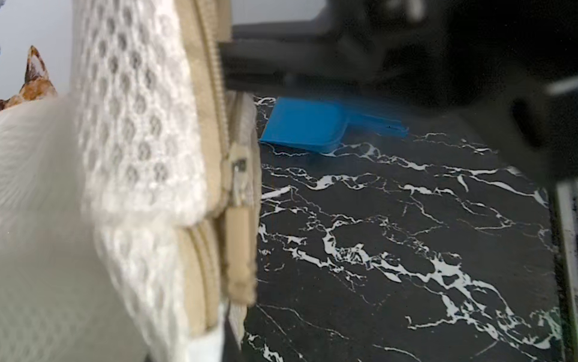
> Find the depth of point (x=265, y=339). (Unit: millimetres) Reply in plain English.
Point (x=265, y=339) sits 451 millimetres from the camera.
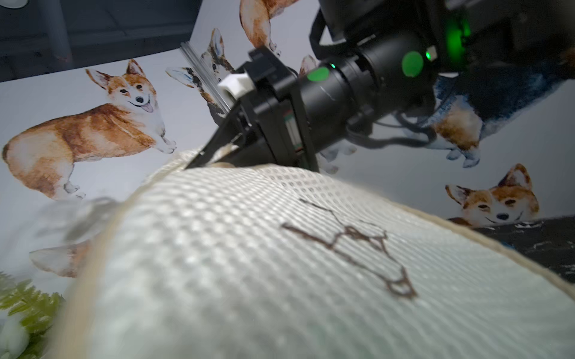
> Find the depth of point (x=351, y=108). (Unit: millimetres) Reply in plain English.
Point (x=351, y=108) sits 150 millimetres from the camera.
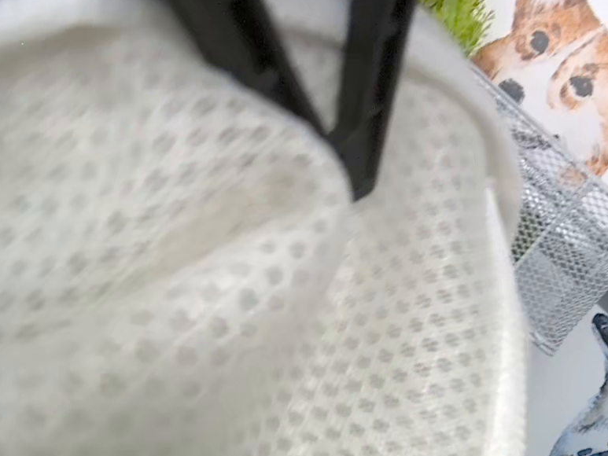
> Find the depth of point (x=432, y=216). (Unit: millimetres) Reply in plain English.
Point (x=432, y=216) sits 135 millimetres from the camera.
